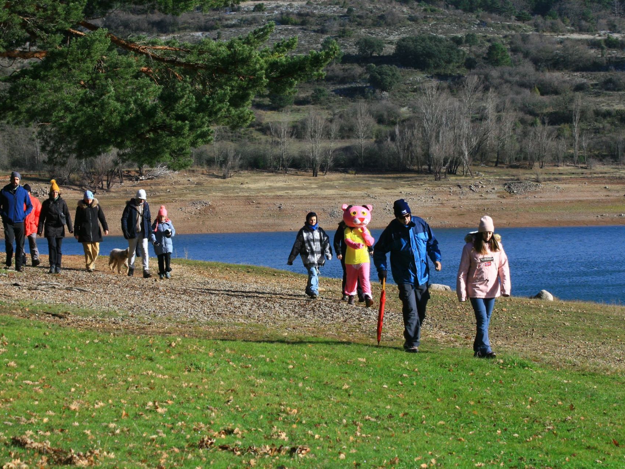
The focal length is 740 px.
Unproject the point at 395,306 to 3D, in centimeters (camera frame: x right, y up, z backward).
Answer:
(184, -160, -1658)

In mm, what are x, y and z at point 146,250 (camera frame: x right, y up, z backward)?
(-4044, -400, -18013)

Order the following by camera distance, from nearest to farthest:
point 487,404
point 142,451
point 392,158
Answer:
point 142,451, point 487,404, point 392,158

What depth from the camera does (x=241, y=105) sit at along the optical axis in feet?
54.2

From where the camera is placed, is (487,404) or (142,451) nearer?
(142,451)

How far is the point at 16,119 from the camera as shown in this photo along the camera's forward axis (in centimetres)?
1535

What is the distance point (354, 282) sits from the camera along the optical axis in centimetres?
1420

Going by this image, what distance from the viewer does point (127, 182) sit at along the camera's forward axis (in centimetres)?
6222

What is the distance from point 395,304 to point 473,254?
6648mm

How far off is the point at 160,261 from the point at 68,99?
16.6ft

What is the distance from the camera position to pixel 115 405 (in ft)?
23.2

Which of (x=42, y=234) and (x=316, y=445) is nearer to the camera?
(x=316, y=445)

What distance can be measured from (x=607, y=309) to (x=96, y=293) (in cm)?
1255

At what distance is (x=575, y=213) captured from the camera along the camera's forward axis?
186ft

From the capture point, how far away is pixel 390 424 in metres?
7.51

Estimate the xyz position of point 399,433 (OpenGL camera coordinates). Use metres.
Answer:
(0.84, -1.92, -7.19)

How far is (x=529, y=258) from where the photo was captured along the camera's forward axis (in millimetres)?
37940

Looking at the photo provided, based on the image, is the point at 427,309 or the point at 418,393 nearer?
the point at 418,393

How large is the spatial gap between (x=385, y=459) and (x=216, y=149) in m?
68.4

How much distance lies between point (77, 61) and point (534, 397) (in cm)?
1089

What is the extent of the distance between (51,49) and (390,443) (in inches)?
449

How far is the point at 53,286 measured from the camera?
1490cm

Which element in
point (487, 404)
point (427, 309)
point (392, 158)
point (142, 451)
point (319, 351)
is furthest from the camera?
point (392, 158)
